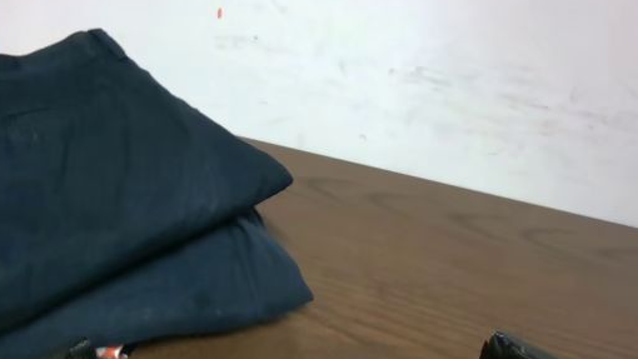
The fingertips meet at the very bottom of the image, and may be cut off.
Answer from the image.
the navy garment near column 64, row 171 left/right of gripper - left
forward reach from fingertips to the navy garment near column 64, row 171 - 15.8 centimetres
